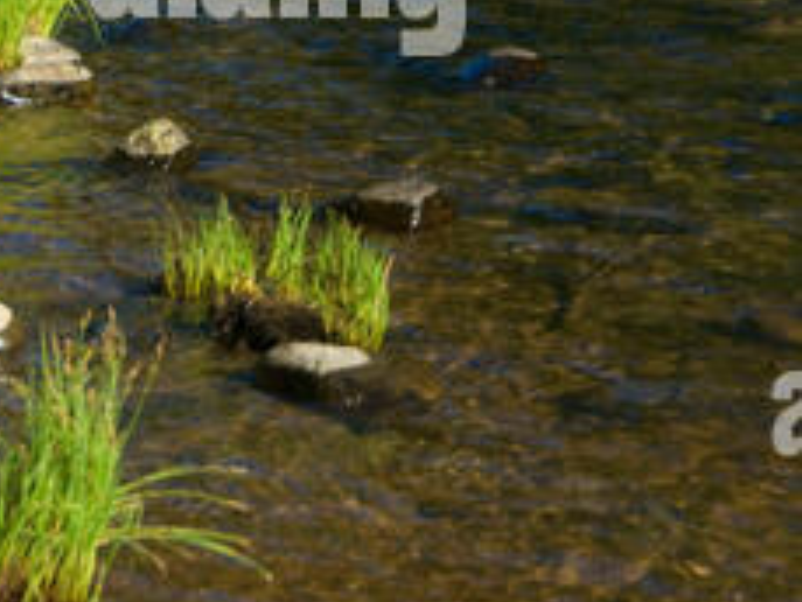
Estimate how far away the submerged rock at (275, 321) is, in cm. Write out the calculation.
Opposite edges: (212, 325), (325, 325)
Physical size ≈ 32.3 cm
Apparent size = 325 - 212 = 113 px
Focal length ≈ 2440 px
Depth = focal length · physical size / apparent size = 2440 · 32.3 / 113 = 697.5 cm
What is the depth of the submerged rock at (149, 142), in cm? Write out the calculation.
Opposite edges: (116, 146), (192, 146)
Physical size ≈ 27.4 cm
Apparent size = 192 - 116 = 76 px
Depth = focal length · physical size / apparent size = 2440 · 27.4 / 76 = 879.7 cm
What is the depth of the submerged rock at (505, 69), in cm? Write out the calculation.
Opposite edges: (459, 70), (540, 65)
Physical size ≈ 33.7 cm
Apparent size = √((540 - 459)² + (70 - 65)²) = 81 px
Depth = focal length · physical size / apparent size = 2440 · 33.7 / 81 = 1015.2 cm
